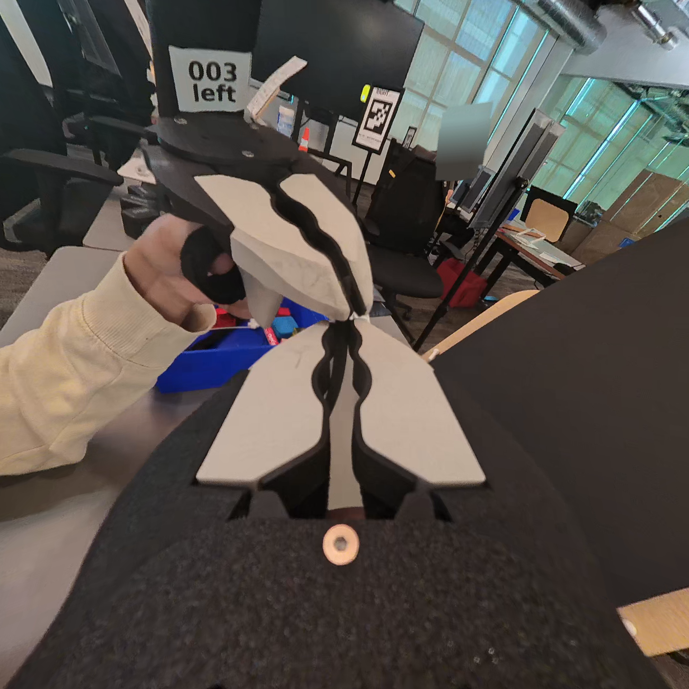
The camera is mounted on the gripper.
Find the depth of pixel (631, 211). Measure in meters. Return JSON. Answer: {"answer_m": 4.159}
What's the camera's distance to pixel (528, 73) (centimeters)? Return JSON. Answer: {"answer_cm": 481.7}
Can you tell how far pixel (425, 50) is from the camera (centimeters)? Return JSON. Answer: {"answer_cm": 428.9}
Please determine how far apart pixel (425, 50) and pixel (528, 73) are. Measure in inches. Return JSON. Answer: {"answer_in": 76.3}
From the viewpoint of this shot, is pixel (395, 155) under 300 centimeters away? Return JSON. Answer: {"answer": true}
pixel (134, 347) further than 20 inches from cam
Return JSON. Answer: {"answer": false}
